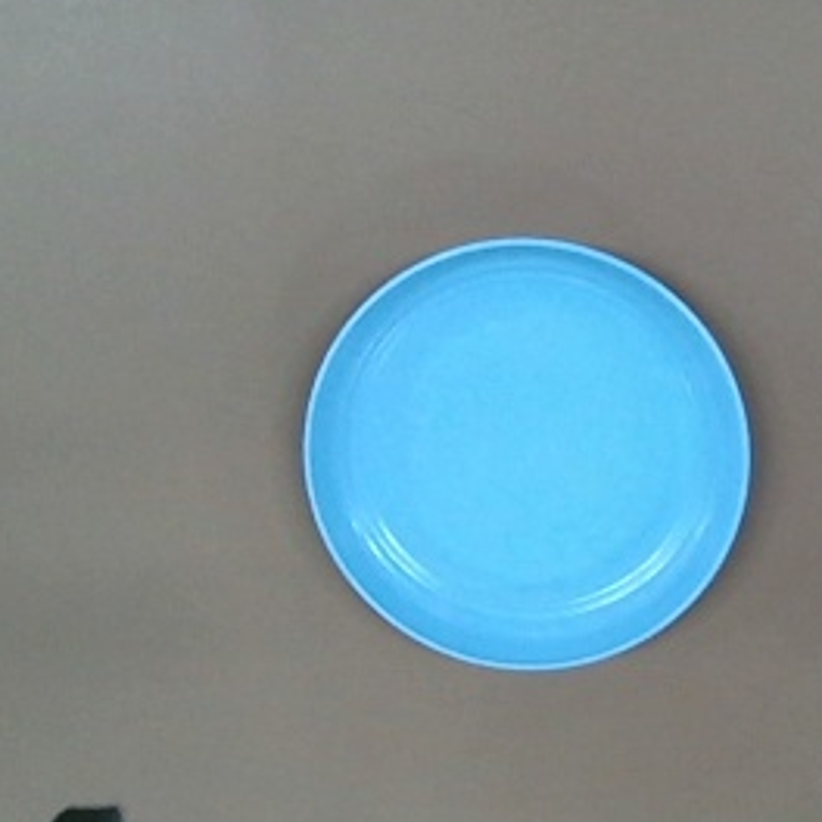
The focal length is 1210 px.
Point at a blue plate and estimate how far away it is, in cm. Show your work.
Pixel: (530, 453)
Endpoints: (303, 456), (751, 456)
Apparent size = 751 - 303 = 448 px
Real size ~ 20.2 cm
Distance = focal length * real size / apparent size = 1210 * 20.2 / 448 = 54.6 cm
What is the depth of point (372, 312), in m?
0.53
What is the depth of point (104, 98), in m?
0.54
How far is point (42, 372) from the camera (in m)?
0.56
